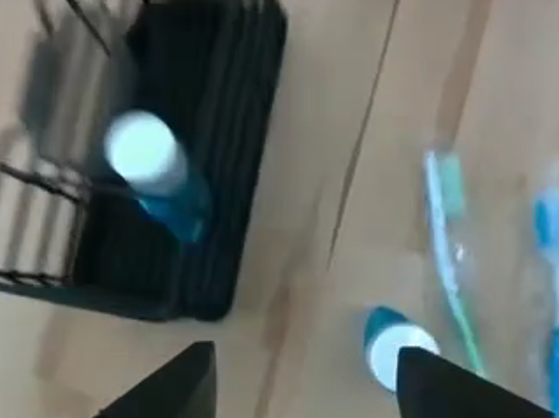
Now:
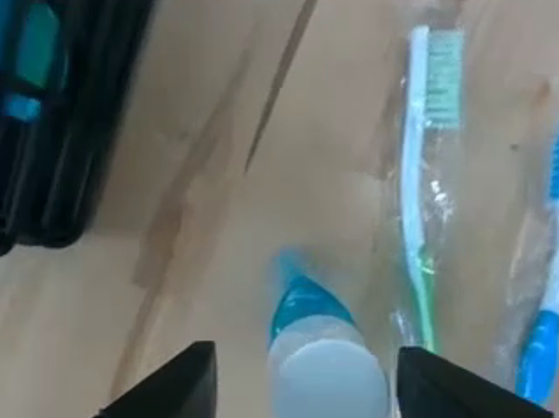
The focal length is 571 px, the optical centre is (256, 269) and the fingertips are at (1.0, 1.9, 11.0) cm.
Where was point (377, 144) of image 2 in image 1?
[415, 231]
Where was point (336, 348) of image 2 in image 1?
[401, 333]
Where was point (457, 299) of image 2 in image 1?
[491, 325]
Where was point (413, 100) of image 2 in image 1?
[434, 197]
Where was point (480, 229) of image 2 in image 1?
[498, 278]
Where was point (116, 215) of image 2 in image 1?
[246, 298]
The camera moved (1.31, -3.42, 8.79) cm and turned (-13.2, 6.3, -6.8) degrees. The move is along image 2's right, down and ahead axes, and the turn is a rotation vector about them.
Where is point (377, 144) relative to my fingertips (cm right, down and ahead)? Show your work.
Same point in image 1: (415, 231)
Lens distortion: small
Corrected for the turn = (415, 231) rotated by (13.2, -6.3, 6.8) degrees = (365, 113)
Parallax in y = 113 − 144 = -31 px
Pixels from centre = 113 − 269 = -156 px
Depth = (focal length × move down − pixels from centre × move ahead) ÷ parallax = (571 × (-3.42) − (-156) × 8.79) ÷ (-31) = (-1952.82 − (-1371.24)) ÷ (-31) = -581.58 ÷ (-31) = 18.8 cm
Right of the camera = (x − centre x) × depth ÷ focal length = (377 − 256) × 18.8 ÷ 571 = 4.0 cm
Down from the camera = (y − centre y) × depth ÷ focal length = (144 − 269) × 18.8 ÷ 571 = -4.1 cm
Offset = (right, down, depth) − fingertips = (4.0, -4.1, 18.8) − (1.0, 1.9, 11.0) = (3.0, -6.0, 7.8) cm
Between the fingers? no
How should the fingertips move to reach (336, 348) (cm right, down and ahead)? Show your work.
Same point in image 1: (401, 333)
Lens distortion: small
Corrected for the turn = (401, 333) rotated by (13.2, -6.3, 6.8) degrees = (335, 214)
Parallax in y = 214 − 348 = -134 px
Pixels from centre = 214 − 269 = -55 px
Depth = (focal length × move down − pixels from centre × move ahead) ÷ parallax = (571 × (-3.42) − (-55) × 8.79) ÷ (-134) = (-1952.82 − (-483.45)) ÷ (-134) = -1469.37 ÷ (-134) = 11.0 cm
Right of the camera = (x − centre x) × depth ÷ focal length = (336 − 256) × 11.0 ÷ 571 = 1.5 cm
Down from the camera = (y − centre y) × depth ÷ focal length = (348 − 269) × 11.0 ÷ 571 = 1.5 cm
Offset = (right, down, depth) − fingertips = (1.5, 1.5, 11.0) − (1.0, 1.9, 11.0) = (0.5, -0.4, 0.0) cm
Between the fingers? yes
